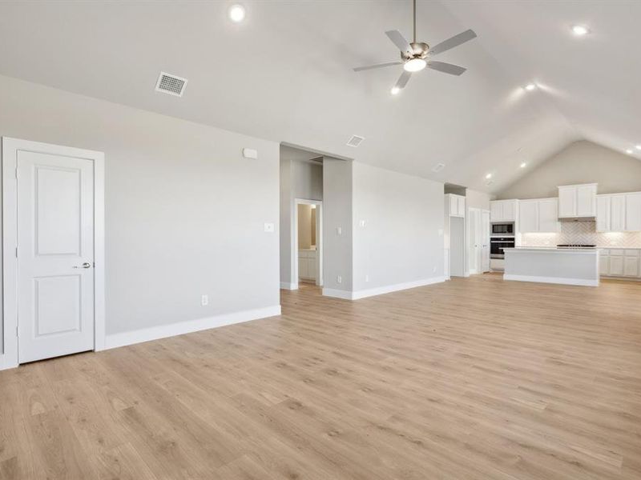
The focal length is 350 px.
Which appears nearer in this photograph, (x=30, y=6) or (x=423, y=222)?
(x=30, y=6)

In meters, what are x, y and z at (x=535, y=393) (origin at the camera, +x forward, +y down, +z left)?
(2.72, 1.19, -1.67)

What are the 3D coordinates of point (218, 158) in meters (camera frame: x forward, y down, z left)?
(4.79, -1.13, 1.41)

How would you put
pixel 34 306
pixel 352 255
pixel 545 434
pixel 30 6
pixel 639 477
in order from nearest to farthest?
pixel 639 477, pixel 545 434, pixel 30 6, pixel 34 306, pixel 352 255

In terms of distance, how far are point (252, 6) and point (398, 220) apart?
5.66 meters

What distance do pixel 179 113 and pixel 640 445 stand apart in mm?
5050

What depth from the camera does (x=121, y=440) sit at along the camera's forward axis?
2072mm

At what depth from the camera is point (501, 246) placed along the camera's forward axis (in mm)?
12108

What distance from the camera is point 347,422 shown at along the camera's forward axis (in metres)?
2.28

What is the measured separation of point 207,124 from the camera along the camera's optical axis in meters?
4.60

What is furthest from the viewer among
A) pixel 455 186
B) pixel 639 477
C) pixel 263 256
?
pixel 455 186

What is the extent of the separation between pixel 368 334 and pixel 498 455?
2481 mm

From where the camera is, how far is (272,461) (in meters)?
1.88

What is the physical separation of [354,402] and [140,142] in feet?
12.0

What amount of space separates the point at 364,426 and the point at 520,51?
16.5ft

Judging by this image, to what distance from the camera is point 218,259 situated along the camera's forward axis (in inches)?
189

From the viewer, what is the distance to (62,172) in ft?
11.8

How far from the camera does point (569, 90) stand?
5639 millimetres

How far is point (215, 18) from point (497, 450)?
13.4 feet

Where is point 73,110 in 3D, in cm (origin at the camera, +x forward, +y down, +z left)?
(362, -137, 259)

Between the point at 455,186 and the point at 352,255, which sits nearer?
the point at 352,255

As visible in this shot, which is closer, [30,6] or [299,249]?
[30,6]

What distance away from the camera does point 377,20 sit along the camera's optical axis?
158 inches
